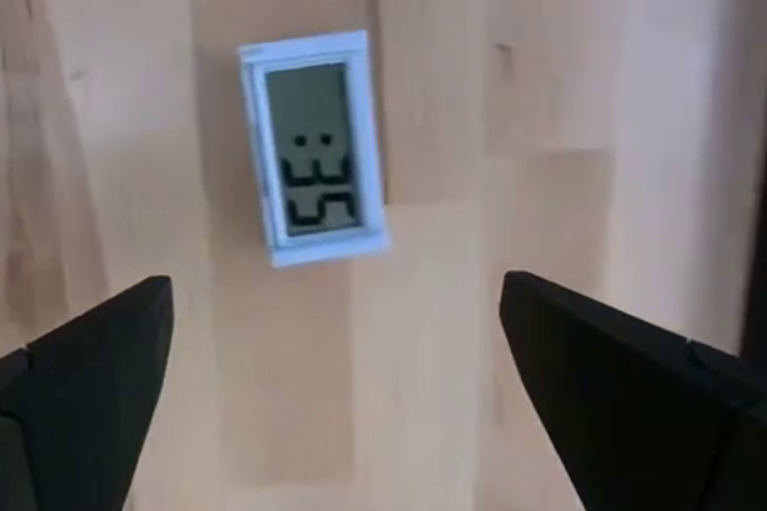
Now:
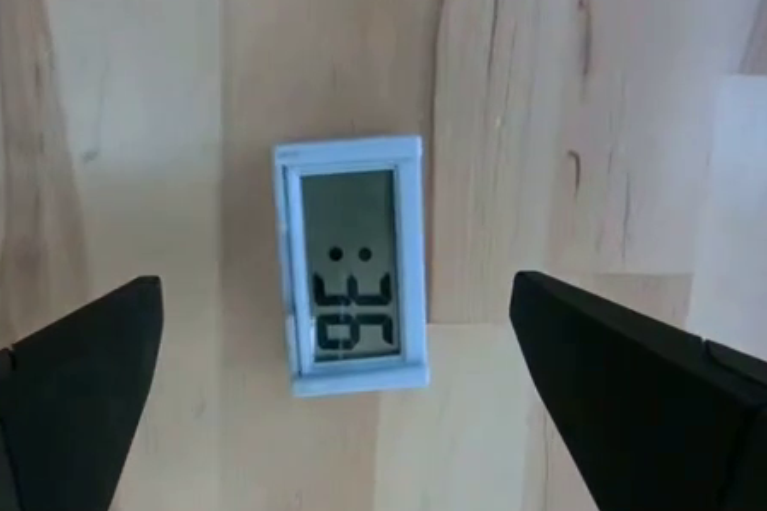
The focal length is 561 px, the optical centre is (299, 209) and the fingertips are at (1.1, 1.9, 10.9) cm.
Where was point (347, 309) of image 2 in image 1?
[314, 188]
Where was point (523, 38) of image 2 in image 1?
out of view
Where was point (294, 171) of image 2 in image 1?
[258, 68]
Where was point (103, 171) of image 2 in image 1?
[92, 88]
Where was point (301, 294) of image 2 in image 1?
[272, 178]
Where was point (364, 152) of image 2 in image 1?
[318, 48]
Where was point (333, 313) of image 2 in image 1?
[302, 193]
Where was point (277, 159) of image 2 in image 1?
[242, 58]
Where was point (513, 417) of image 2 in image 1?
[466, 279]
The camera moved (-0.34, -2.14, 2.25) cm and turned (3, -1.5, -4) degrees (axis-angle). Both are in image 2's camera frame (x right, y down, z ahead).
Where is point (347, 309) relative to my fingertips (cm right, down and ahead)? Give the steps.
Same point in image 1: (314, 188)
Lens distortion: small
With the camera's turn undone = (314, 188) rotated by (-3, 1.5, 4) degrees = (329, 219)
Shift in y = 219 - 309 = -90 px
Pixels from centre = 219 - 209 = 10 px
Depth = (focal length * move down - pixels from centre * move ahead) / shift = (561 * (-2.14) - 10 * 2.25) / (-90) = (-1200.54 - 22.5) / (-90) = -1223.04 / (-90) = 13.6 cm
Right of the camera = (x - centre x) * depth / focal length = (347 - 299) * 13.6 / 561 = 1.2 cm
Down from the camera = (y - centre y) * depth / focal length = (309 - 209) * 13.6 / 561 = 2.4 cm
From the fingertips = (right, down, depth) - fingertips = (1.2, 2.4, 13.6) - (1.1, 1.9, 10.9) = (0.1, 0.5, 2.7) cm
If I closed now, would that point be between the fingertips? no
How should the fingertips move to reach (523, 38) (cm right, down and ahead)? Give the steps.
Same point in image 1: out of view, so can't triangulate
Estimated depth: about 14.2 cm
Right of the camera = (x - centre x) * depth / focal length = (523 - 299) * 14.2 / 561 = 5.7 cm
Down from the camera = (y - centre y) * depth / focal length = (38 - 209) * 14.2 / 561 = -4.3 cm
From the fingertips = (right, down, depth) - fingertips = (5.7, -4.3, 14.2) - (1.1, 1.9, 10.9) = (4.6, -6.2, 3.3) cm
If I closed now, would that point be between the fingertips? no
